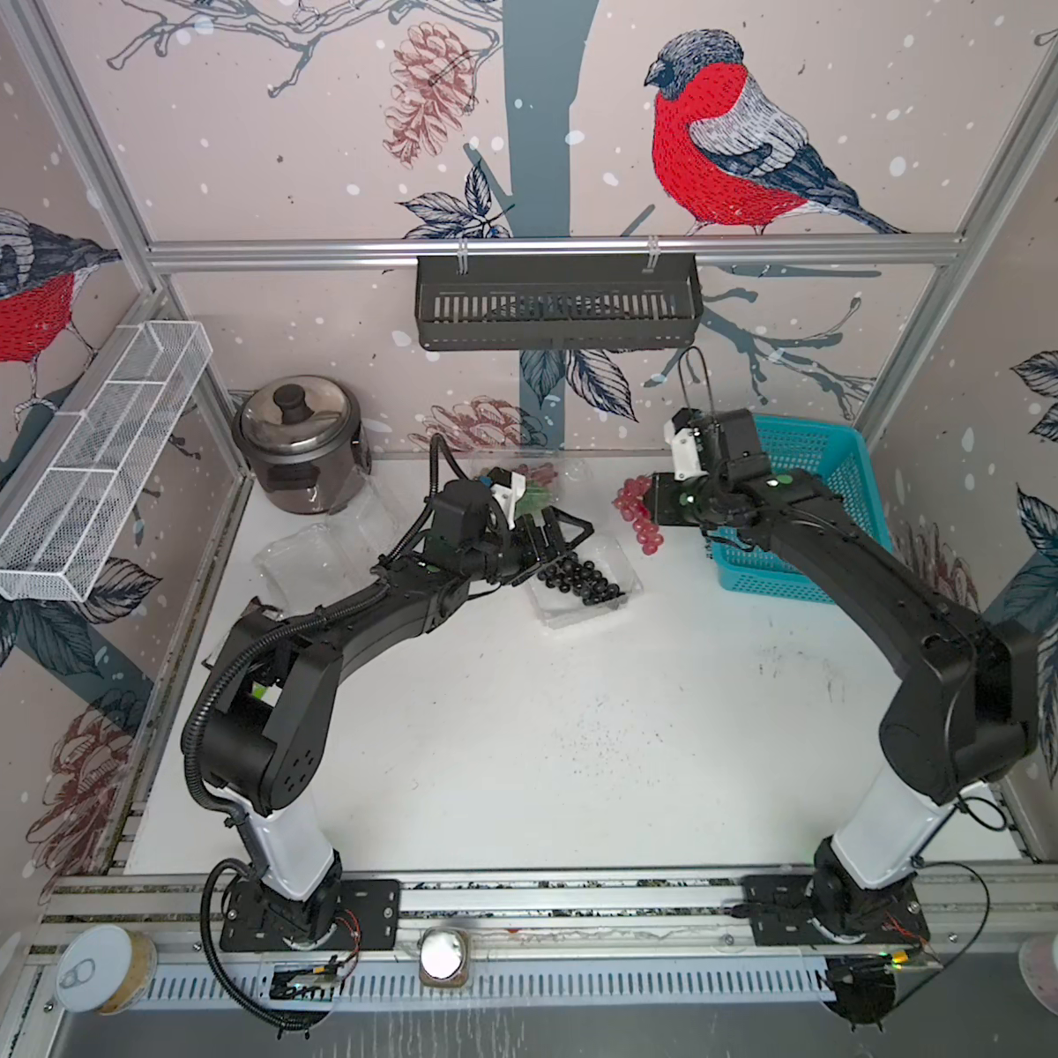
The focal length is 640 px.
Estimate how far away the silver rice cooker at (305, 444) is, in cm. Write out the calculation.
Edge pixels: (247, 460), (363, 428)
Actual size ≈ 18.9 cm
Apparent size = sqrt((363 - 247)^2 + (460 - 428)^2) = 120 px
Distance = focal length * actual size / apparent size = 640 * 18.9 / 120 = 100.8 cm
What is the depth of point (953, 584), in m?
0.986
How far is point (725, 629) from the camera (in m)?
1.006
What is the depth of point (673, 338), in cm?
93.3
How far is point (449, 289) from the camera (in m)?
0.959
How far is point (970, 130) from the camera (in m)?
0.842
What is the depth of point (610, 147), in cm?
87.4
